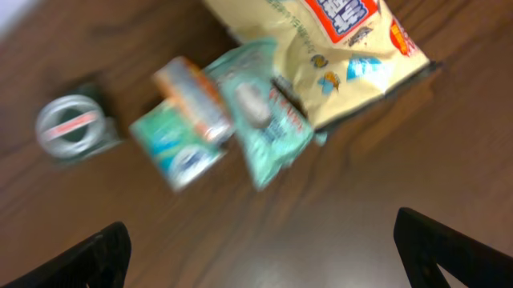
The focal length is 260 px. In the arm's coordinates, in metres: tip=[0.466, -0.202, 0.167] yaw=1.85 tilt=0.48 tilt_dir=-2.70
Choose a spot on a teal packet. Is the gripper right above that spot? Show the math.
Teal packet: pixel (184, 156)
Going straight down, the gripper lands at: (269, 184)
Offset right in the picture ≈ -0.078 m
Offset up in the picture ≈ 0.029 m
Picture right, in the arm's axes = (cos(yaw), sin(yaw)) = (cos(1.85), sin(1.85)) = (-0.276, 0.961)
Picture up, in the arm's axes = (-sin(yaw), cos(yaw)) = (-0.961, -0.276)
Move = offset right * picture right + offset up * picture up = -0.078 * (-0.276, 0.961) + 0.029 * (-0.961, -0.276) = (-0.006, -0.083) m
Goal = tip + move = (0.466, -0.202) + (-0.006, -0.083) = (0.460, -0.285) m
Distance to move = sqrt((-0.006)^2 + (-0.083)^2) = 0.083 m
Lined up (within 0.02 m)? 0.083 >= 0.02, so no
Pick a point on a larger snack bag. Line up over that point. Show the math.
Larger snack bag: pixel (348, 54)
Going straight down, the gripper lands at: (269, 184)
Offset right in the picture ≈ 0.068 m
Offset up in the picture ≈ 0.115 m
Picture right, in the arm's axes = (cos(yaw), sin(yaw)) = (cos(1.85), sin(1.85)) = (-0.276, 0.961)
Picture up, in the arm's axes = (-sin(yaw), cos(yaw)) = (-0.961, -0.276)
Move = offset right * picture right + offset up * picture up = 0.068 * (-0.276, 0.961) + 0.115 * (-0.961, -0.276) = (-0.129, 0.034) m
Goal = tip + move = (0.466, -0.202) + (-0.129, 0.034) = (0.337, -0.168) m
Distance to move = sqrt((-0.129)^2 + 0.034^2) = 0.133 m
Already lined up (within 0.02 m)? 0.133 >= 0.02, so no
